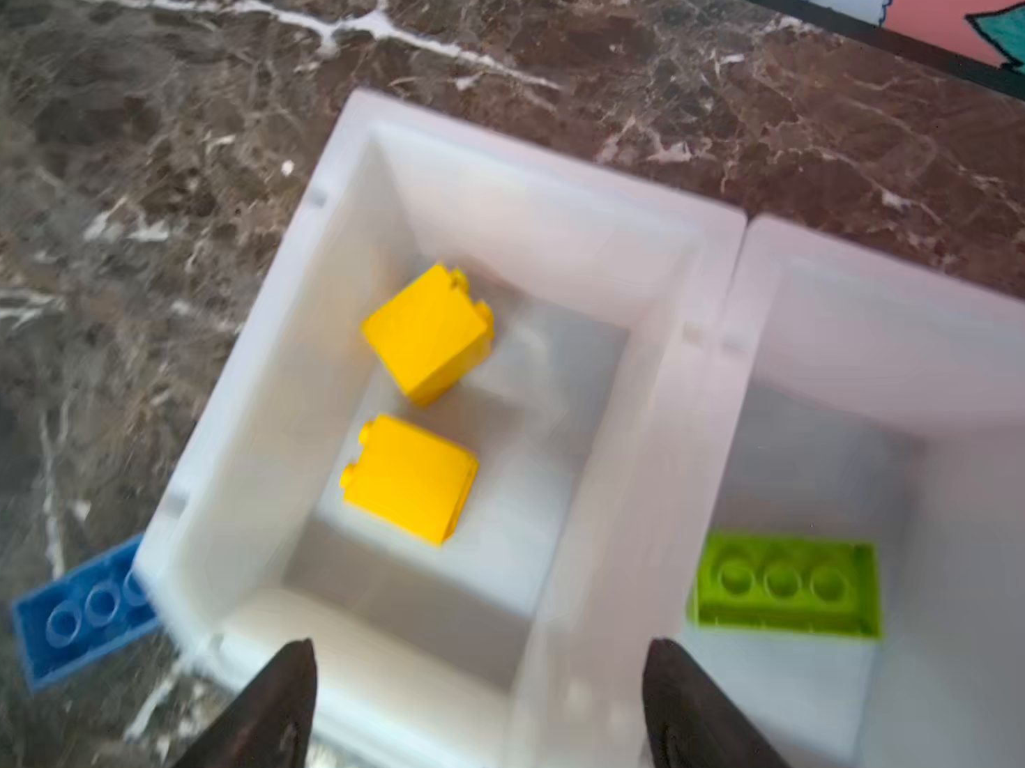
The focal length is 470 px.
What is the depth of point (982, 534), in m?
0.147
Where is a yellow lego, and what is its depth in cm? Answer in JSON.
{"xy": [408, 479], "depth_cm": 16.4}
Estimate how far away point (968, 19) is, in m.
0.229
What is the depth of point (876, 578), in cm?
16.4
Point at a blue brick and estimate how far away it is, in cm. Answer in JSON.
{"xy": [87, 612], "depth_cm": 17.8}
